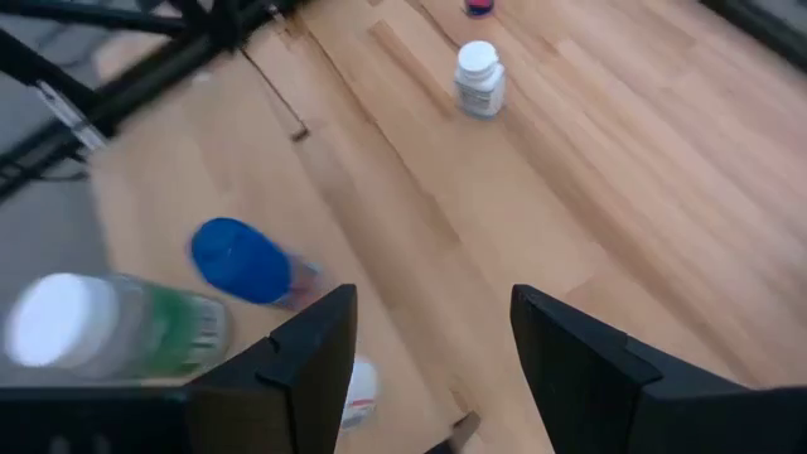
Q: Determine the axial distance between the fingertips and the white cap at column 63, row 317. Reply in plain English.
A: The white cap at column 63, row 317 lies ahead of the gripper tips, along the gripper axis, by 3.4 inches.
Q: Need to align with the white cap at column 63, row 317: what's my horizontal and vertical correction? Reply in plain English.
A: For a straight-on approach to the white cap at column 63, row 317, shift the end effector 7.4 inches to the left and 2.5 inches down.
